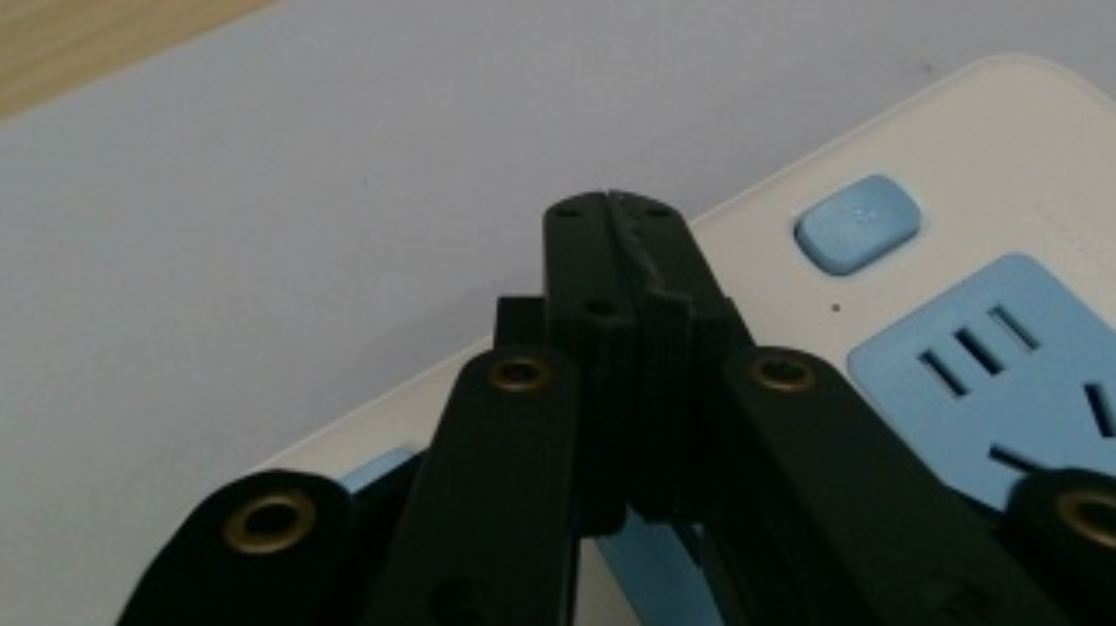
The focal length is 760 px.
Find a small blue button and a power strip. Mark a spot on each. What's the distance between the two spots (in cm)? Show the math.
Small blue button: pixel (858, 225), depth ~ 11.7 cm
Power strip: pixel (998, 253), depth ~ 11.3 cm
Gap across the image ~ 2.0 cm
Depth gap = 11.7 - 11.3 = 0.4 cm
Distance = sqrt(gap across the image**2 + depth gap**2) = sqrt(2.0**2 + 0.4**2) = 2.0 cm
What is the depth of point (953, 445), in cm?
10.1
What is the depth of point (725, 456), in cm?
7.5
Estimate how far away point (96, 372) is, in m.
0.160
